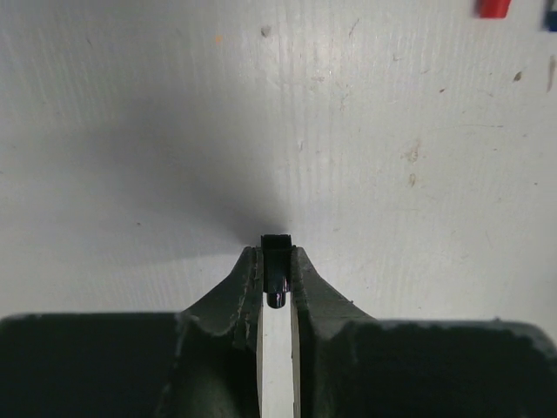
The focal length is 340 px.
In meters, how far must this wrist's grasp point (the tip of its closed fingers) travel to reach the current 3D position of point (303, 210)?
0.02

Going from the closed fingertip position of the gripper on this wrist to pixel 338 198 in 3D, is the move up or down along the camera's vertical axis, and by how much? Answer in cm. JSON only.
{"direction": "up", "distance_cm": 2.4}

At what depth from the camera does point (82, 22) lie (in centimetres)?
10.6

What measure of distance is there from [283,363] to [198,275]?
83 millimetres

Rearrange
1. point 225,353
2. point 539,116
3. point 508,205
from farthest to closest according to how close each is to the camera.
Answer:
point 508,205, point 539,116, point 225,353

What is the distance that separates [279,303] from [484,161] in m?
0.12

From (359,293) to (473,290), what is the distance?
0.249 ft

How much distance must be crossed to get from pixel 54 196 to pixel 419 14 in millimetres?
153

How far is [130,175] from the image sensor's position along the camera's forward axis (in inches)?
5.20

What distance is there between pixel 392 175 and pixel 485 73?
2.18 inches

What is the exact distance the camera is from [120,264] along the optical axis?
150 millimetres

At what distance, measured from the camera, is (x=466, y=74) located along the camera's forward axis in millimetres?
139

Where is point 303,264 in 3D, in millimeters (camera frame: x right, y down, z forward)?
(8, 18, 117)

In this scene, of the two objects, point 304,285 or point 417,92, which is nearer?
point 304,285

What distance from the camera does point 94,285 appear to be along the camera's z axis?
15.2 cm

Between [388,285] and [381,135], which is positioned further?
[388,285]

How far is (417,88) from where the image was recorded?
13.8cm

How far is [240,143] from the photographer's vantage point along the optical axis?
135 mm

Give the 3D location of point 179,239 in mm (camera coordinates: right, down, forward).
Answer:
(-43, 12, 150)

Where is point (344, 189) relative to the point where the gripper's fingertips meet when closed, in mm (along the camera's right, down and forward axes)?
(29, -28, 4)

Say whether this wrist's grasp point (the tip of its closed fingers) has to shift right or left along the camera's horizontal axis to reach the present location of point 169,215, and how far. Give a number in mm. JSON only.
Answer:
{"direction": "left", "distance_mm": 46}

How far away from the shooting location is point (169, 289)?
16.1 centimetres

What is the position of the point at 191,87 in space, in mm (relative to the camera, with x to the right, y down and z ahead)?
(-31, -45, 121)

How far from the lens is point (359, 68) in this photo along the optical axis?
130mm

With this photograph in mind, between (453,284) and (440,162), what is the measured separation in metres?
0.08

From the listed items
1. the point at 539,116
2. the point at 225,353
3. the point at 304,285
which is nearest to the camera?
the point at 225,353

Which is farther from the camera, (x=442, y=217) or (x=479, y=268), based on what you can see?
(x=479, y=268)
